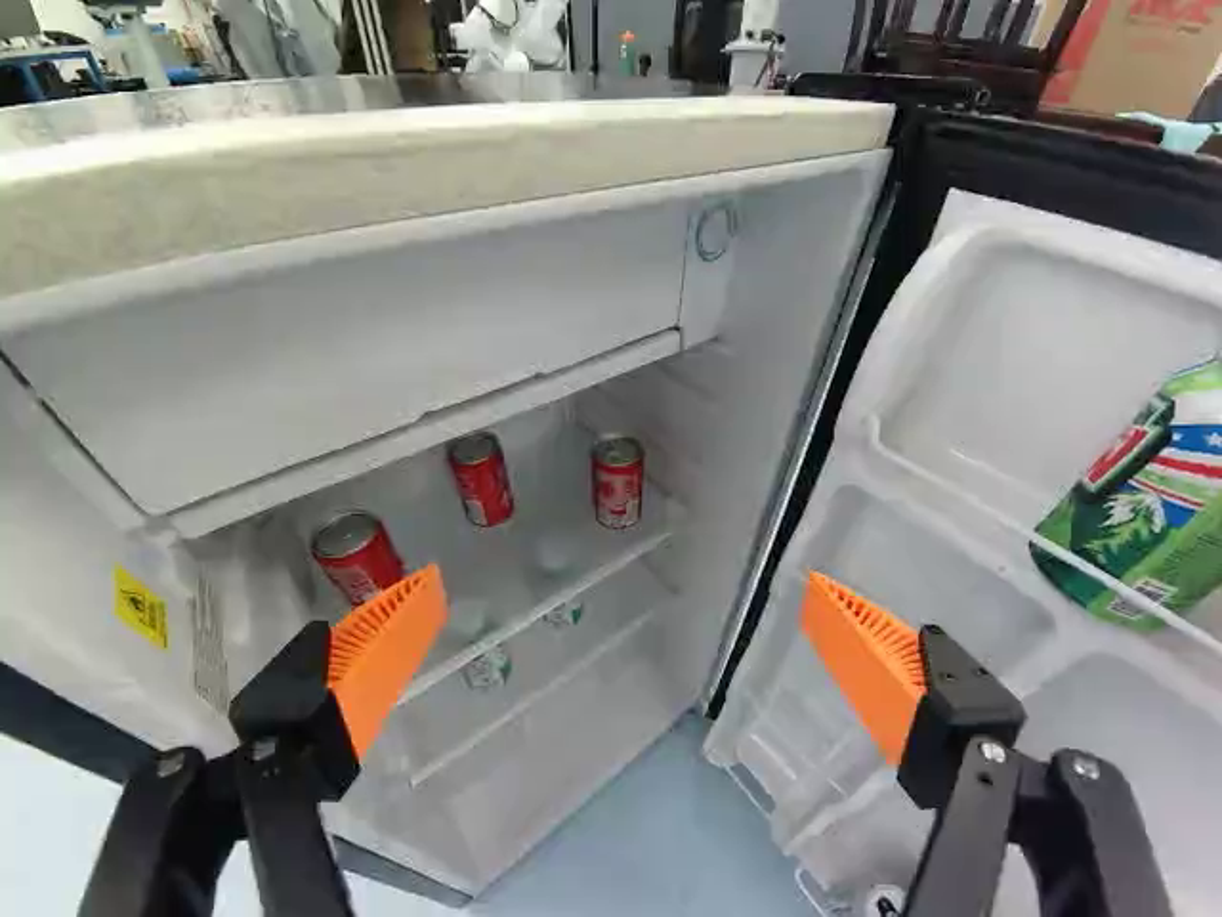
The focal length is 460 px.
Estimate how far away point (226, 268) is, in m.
0.114
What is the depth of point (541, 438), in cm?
67.0
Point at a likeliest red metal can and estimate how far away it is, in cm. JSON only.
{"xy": [617, 459], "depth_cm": 47.7}
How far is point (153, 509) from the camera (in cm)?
20.2
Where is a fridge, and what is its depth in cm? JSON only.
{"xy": [354, 276], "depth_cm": 19.2}
